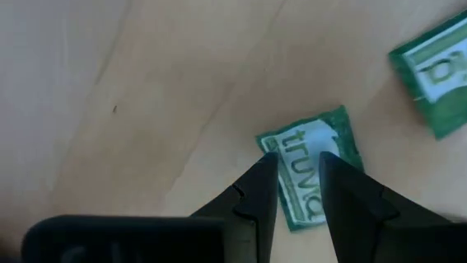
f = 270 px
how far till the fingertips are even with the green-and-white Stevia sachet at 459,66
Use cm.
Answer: 0.8 cm.
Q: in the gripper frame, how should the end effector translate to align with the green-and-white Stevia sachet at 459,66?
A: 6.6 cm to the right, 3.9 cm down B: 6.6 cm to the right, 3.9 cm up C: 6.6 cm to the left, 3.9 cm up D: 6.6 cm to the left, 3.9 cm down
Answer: B
